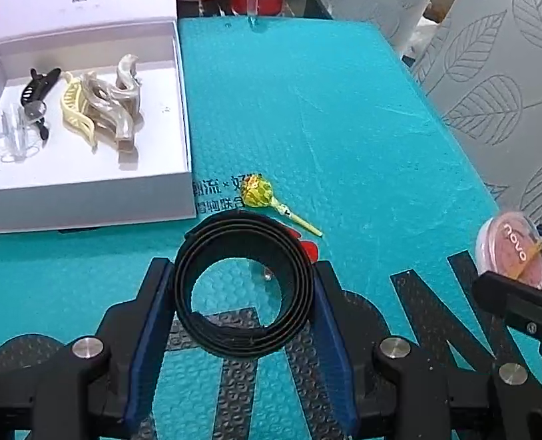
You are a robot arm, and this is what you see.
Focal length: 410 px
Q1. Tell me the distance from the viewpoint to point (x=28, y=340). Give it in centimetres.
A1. 25.5 centimetres

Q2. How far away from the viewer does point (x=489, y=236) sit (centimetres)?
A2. 17.1 centimetres

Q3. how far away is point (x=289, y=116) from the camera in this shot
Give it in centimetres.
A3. 41.2 centimetres

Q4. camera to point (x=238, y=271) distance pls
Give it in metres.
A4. 0.313 metres

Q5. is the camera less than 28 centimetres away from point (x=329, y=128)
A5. no

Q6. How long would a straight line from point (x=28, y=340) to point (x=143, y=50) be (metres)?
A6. 0.330 metres

